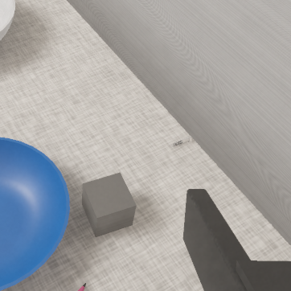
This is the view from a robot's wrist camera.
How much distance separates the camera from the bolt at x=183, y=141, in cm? 49.5 cm.
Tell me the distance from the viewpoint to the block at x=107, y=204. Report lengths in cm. 39.8 cm.
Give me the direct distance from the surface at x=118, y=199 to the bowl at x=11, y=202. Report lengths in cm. 10.7 cm.
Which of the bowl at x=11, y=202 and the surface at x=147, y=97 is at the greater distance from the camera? The surface at x=147, y=97.
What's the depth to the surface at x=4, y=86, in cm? 52.0 cm.
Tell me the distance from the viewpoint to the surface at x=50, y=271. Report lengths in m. 0.392 m.
